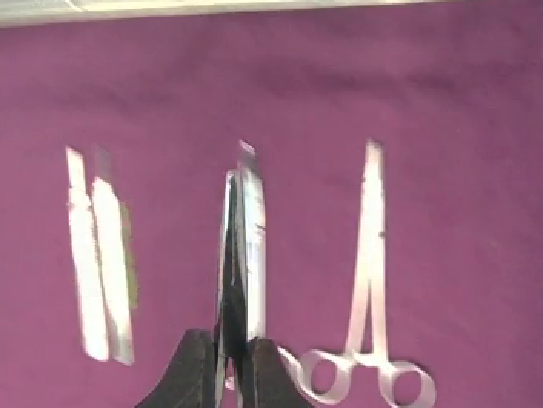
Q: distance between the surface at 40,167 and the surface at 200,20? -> about 0.123 meters
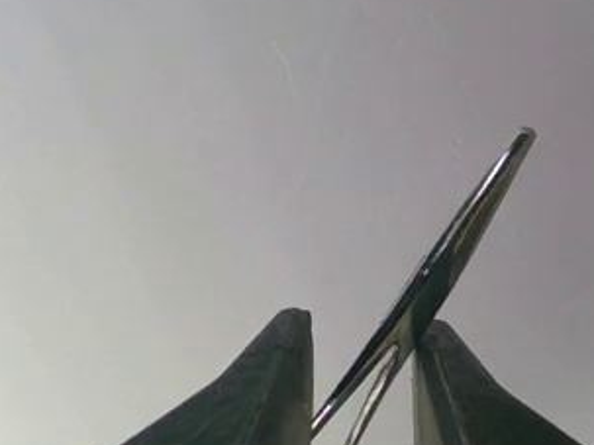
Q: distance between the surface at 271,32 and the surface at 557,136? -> about 0.277 meters
